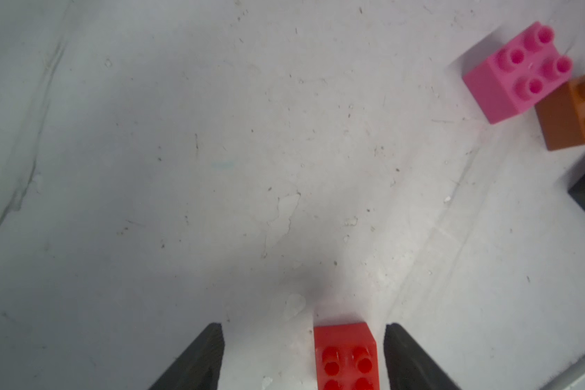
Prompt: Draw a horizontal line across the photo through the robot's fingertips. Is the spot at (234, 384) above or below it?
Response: Below

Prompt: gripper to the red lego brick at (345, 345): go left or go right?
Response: Right

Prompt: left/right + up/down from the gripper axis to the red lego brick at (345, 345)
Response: 2.0 centimetres right, 2.7 centimetres down

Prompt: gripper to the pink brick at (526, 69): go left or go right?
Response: Right

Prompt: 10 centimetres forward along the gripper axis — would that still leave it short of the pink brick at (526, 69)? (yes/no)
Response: No

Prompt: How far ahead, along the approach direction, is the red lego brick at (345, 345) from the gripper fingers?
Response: Around 1.5 centimetres

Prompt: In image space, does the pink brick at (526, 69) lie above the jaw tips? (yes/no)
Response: Yes

